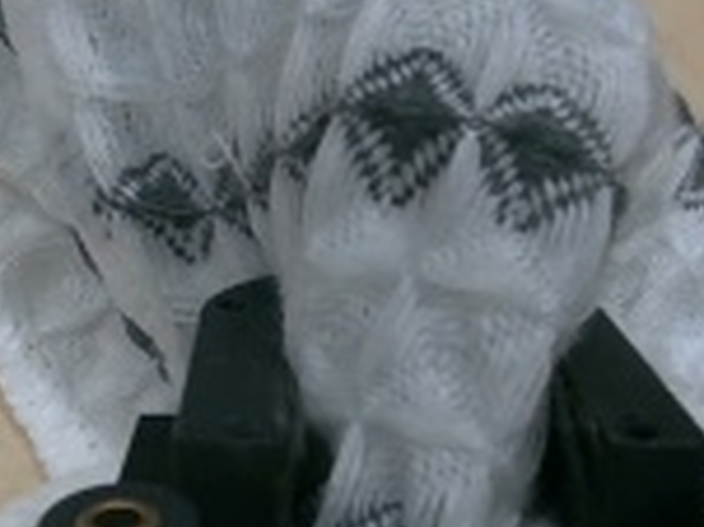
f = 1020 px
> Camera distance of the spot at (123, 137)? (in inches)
3.7
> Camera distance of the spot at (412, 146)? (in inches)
3.0
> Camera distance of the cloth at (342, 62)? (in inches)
3.2
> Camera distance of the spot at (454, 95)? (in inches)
3.1
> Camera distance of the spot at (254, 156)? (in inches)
3.5
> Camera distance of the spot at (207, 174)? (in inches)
3.7
